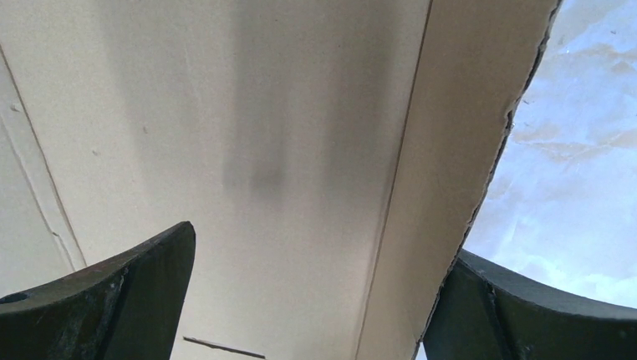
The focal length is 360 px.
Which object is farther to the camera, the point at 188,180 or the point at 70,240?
the point at 70,240

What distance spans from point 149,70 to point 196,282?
0.127m

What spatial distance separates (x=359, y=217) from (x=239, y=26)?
0.318 feet

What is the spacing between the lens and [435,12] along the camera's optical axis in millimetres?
118

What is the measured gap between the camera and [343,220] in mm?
173

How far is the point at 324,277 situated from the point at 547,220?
0.108m

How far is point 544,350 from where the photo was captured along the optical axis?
6.3 centimetres

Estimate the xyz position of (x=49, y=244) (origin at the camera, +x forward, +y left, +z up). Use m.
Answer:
(0.223, 0.172, -0.041)

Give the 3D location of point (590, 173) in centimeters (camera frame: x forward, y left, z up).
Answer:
(14.1, -10.5, 0.3)

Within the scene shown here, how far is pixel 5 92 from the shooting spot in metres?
0.168

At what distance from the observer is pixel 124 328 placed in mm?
88

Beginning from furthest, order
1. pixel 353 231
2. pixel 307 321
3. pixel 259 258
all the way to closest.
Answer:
pixel 307 321 → pixel 259 258 → pixel 353 231

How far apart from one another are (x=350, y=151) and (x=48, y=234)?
7.84 inches

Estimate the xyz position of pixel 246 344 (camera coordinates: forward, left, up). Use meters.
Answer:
(0.242, 0.049, -0.111)

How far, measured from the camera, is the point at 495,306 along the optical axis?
0.079 metres

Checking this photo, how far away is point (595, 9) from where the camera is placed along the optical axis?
0.114m

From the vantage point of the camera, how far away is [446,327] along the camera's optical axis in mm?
105

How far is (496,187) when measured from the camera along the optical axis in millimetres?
151

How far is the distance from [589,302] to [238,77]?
131 mm

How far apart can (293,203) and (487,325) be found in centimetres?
10.6

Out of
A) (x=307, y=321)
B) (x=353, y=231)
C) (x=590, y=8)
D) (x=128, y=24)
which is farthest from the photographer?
(x=307, y=321)

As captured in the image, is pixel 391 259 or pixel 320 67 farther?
pixel 391 259

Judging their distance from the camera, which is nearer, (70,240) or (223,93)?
(223,93)
